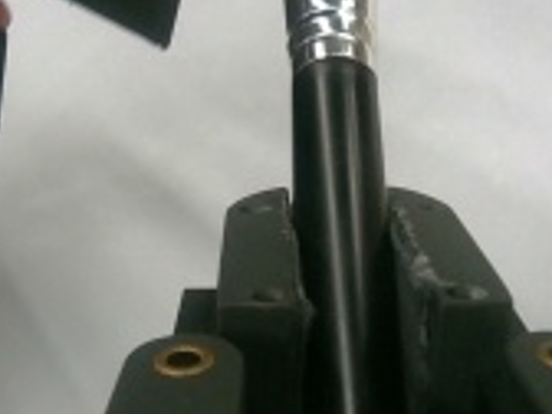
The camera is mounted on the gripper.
<question>How far is the spot at pixel column 37, row 139 from where the picture was taken? Answer in a sentence.</question>
<answer>The depth is 35.9 centimetres.</answer>
<question>How far is the spot at pixel column 27, row 323 from where the picture was taken? Answer in a sentence.</question>
<answer>The depth is 27.8 centimetres.</answer>
<question>How far is the spot at pixel column 54, row 93 from where the picture was taken? Answer in a sentence.</question>
<answer>The depth is 37.9 centimetres.</answer>
